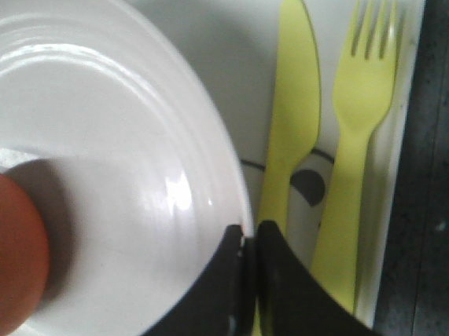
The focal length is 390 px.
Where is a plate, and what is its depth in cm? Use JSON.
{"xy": [118, 165], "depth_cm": 16.0}
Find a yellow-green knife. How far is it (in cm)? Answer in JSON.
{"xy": [290, 118], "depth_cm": 18.2}
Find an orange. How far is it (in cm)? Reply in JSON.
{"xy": [20, 259], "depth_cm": 15.2}
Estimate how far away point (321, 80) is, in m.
0.181
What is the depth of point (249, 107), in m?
0.192
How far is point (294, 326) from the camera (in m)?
0.065
